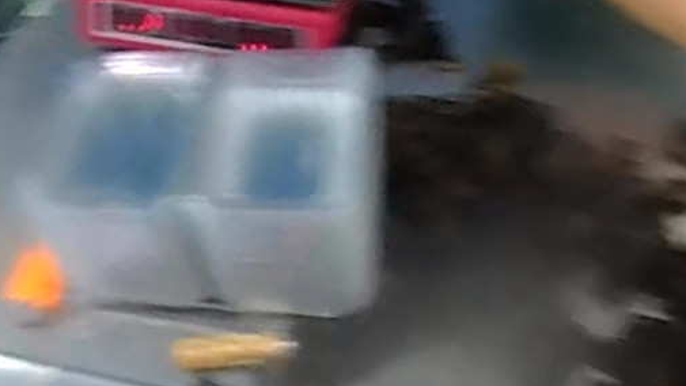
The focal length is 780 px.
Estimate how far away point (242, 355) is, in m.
0.647
